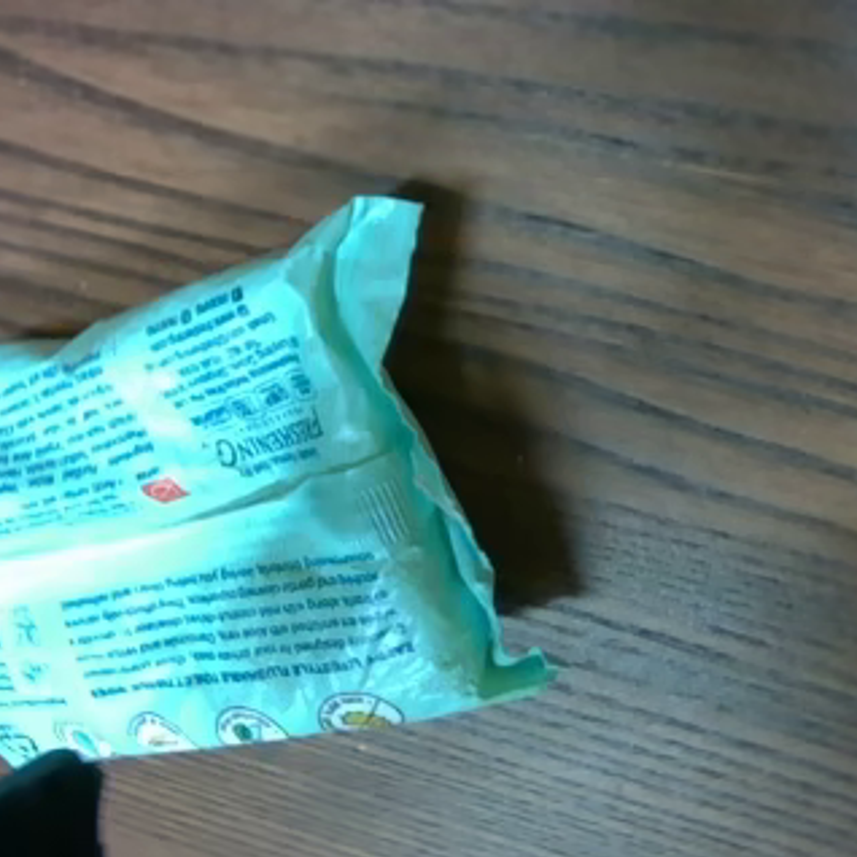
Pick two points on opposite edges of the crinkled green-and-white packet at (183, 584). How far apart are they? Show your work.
Real span ≈ 6.7 cm
Endpoints: (92, 327), (239, 741)
Span in the image = √((239 − 92)² + (741 − 327)²) = 439 px
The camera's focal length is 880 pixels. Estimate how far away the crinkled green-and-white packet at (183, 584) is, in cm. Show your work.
Depth = focal length × real span ÷ span in the image = 880 × 6.7 ÷ 439 = 13.4 cm
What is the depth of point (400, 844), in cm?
18.1
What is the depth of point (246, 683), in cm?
13.4
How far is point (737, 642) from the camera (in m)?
0.146
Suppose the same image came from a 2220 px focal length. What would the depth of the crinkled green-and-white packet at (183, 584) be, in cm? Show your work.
Depth = focal length × real span ÷ span in the image = 2220 × 6.7 ÷ 439 = 33.9 cm
